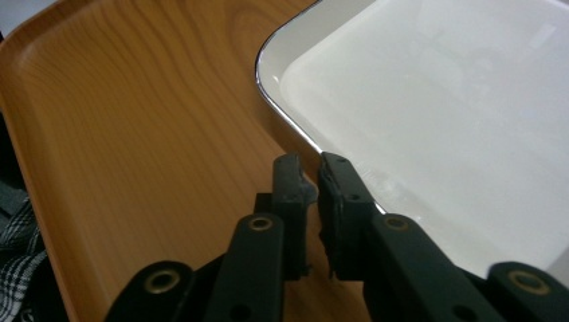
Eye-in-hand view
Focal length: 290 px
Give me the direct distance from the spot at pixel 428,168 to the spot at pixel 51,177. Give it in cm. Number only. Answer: 18.7
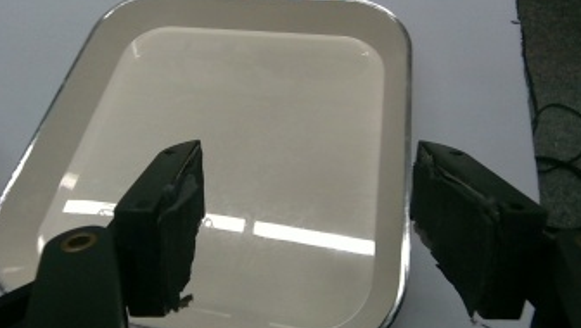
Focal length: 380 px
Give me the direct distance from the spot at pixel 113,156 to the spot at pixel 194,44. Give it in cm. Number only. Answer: 7.0
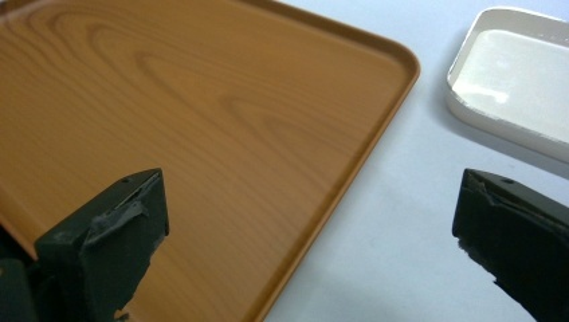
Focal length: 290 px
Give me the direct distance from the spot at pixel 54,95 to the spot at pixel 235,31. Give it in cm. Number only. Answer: 15.6
